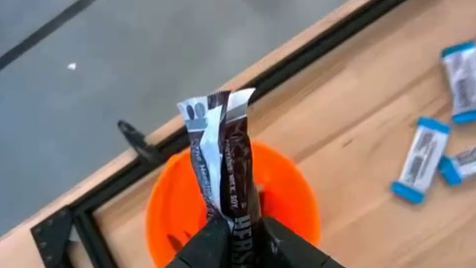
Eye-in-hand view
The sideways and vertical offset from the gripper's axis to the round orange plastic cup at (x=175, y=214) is 0.052 m left and 0.093 m down.
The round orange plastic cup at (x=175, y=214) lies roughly 0.225 m from the fingertips.
